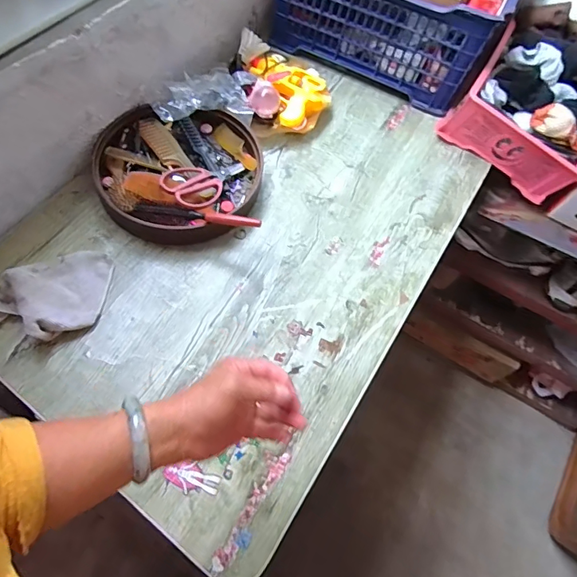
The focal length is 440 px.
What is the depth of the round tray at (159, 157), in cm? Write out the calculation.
Endpoints: (91, 173), (263, 173)
Real span ≈ 31.1 cm
Apparent span = 263 − 91 = 172 px
Distance from the camera = focal length × real span ÷ apparent span = 440 × 31.1 ÷ 172 = 79.6 cm
